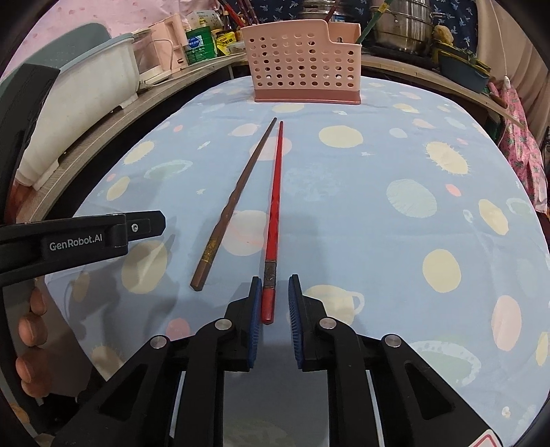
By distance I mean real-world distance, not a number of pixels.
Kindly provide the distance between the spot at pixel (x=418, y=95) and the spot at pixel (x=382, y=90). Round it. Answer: roughly 0.10 m
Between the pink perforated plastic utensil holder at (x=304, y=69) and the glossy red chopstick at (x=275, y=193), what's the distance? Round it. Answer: roughly 0.24 m
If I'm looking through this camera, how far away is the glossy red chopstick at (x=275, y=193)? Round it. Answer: roughly 0.18 m
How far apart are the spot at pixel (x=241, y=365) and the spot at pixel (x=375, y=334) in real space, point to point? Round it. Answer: roughly 0.08 m
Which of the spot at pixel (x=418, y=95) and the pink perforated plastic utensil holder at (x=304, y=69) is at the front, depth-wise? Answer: the pink perforated plastic utensil holder at (x=304, y=69)
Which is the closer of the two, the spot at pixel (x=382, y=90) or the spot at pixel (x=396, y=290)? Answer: the spot at pixel (x=396, y=290)
